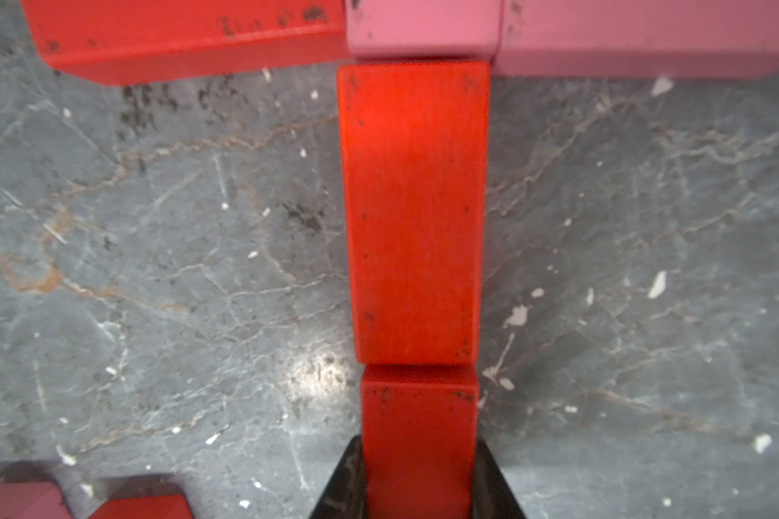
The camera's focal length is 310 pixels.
How deep is the red-and-pink crossbar seen at <426, 24> relative to the fingertips, in the gripper's pointing direction?

Approx. 0.8 centimetres.

How much must you move, and which ways, to put your fingers on the red block seen at <419, 418>?

About 0.1 centimetres to the left, 2.3 centimetres up and 0.8 centimetres back.

What horizontal-and-vertical displacement aligns the gripper with the red-and-pink crossbar seen at <426, 24>?

Move 0.0 centimetres to the right and 10.1 centimetres up to align with the red-and-pink crossbar seen at <426, 24>.

